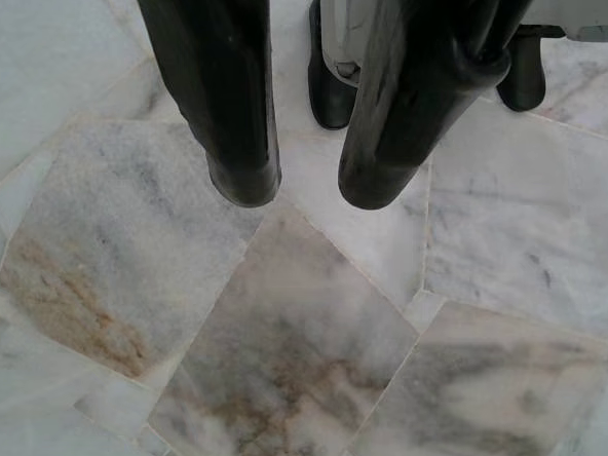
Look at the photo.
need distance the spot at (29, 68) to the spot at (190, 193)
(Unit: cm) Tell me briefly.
Close to 29.8 cm.
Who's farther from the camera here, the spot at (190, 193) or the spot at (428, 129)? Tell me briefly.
The spot at (190, 193) is more distant.
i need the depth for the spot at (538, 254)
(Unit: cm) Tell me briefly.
Approximately 66.3 cm.
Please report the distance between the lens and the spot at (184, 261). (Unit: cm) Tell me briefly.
Roughly 64.4 cm.
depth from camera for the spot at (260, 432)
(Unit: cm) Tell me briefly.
The camera is 68.9 cm from the spot at (260, 432).
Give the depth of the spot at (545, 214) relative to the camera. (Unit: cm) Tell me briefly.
Close to 65.4 cm.
